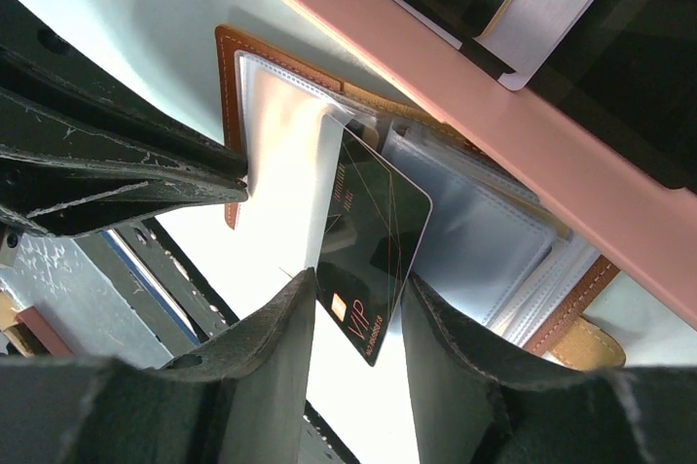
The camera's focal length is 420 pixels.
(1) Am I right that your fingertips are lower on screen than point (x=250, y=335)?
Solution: Nope.
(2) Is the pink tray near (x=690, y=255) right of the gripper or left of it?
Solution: Confirmed: right.
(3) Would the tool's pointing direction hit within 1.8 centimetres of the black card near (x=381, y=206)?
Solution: Nope
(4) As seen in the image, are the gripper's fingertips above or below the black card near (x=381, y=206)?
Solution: The gripper's fingertips appear below the black card near (x=381, y=206) in the image.
